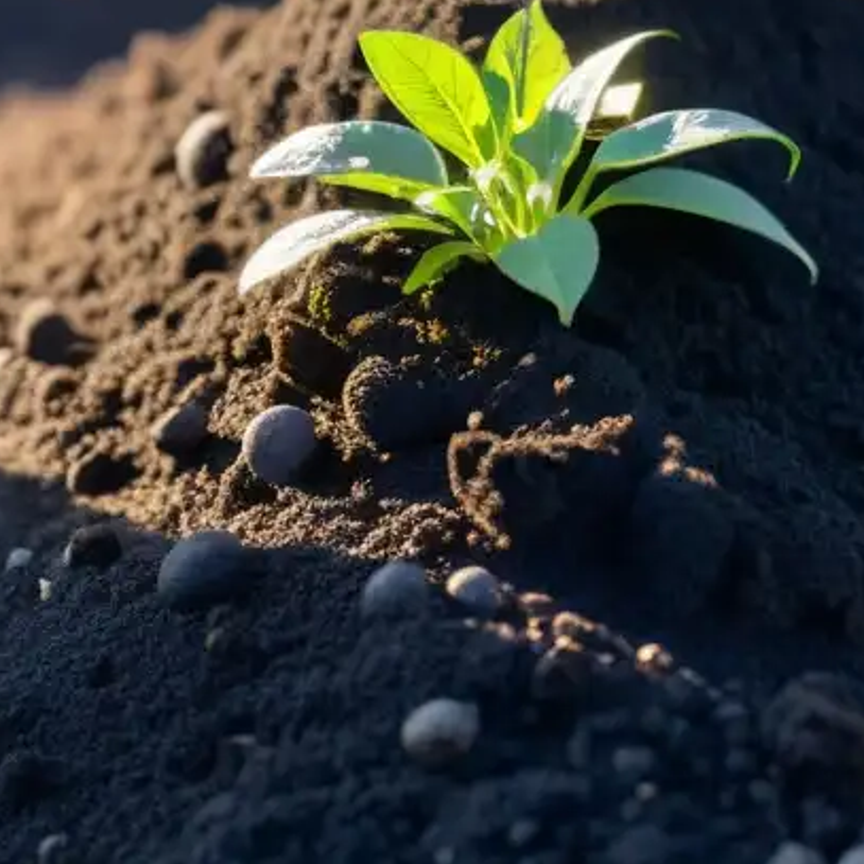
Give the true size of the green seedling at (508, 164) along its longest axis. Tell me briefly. At full length, the green seedling at (508, 164) measures close to 101 millimeters.
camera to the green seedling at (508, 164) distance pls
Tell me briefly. From the lens, the green seedling at (508, 164) is about 621 millimeters away.
